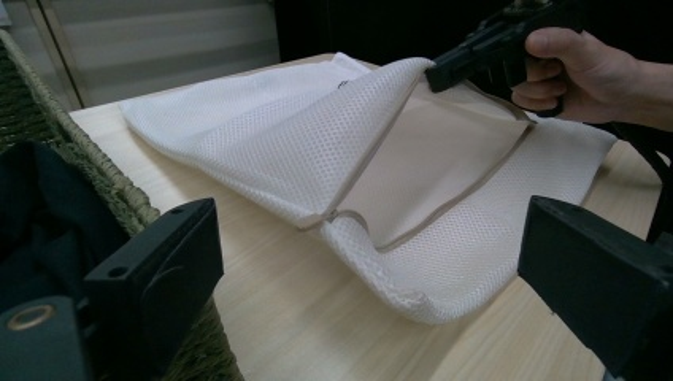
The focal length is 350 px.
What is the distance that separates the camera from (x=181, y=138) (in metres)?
0.385

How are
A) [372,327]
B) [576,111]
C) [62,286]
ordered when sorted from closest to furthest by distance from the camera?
[62,286], [372,327], [576,111]

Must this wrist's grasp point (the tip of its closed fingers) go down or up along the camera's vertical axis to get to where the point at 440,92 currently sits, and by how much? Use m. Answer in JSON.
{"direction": "up", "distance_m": 0.101}

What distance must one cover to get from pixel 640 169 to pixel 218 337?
0.499 m

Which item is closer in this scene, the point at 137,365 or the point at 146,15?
the point at 137,365

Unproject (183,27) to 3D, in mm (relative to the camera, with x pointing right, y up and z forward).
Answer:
(-617, 656, 1377)

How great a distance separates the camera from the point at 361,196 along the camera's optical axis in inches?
12.62

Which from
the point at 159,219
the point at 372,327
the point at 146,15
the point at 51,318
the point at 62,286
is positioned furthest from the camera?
the point at 146,15

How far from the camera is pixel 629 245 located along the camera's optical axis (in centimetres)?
6.8

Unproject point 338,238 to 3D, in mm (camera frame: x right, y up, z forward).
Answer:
(1, -30, 213)

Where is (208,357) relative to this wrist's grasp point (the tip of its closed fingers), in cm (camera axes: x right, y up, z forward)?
(-5.9, -5.8, 2.0)

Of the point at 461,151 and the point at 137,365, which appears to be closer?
the point at 137,365

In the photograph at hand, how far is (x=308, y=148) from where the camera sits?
238mm

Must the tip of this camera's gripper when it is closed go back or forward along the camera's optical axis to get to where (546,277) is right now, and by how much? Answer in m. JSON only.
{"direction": "back", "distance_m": 0.029}

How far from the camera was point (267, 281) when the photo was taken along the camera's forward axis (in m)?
0.249

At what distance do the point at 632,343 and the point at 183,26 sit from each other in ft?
5.338

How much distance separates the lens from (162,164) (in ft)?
1.186

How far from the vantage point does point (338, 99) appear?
25.1cm

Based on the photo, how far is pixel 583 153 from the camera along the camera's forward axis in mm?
402

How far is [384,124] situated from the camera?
0.810 feet

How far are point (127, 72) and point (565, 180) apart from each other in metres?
1.494

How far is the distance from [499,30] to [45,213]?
35.5cm

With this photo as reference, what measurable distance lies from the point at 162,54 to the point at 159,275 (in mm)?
1571

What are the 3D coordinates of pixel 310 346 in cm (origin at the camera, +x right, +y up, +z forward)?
(-1.6, -9.6, 21.2)

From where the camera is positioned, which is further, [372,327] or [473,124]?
[473,124]

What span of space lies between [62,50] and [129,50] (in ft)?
0.668

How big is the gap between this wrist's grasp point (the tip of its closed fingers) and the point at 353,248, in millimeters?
101
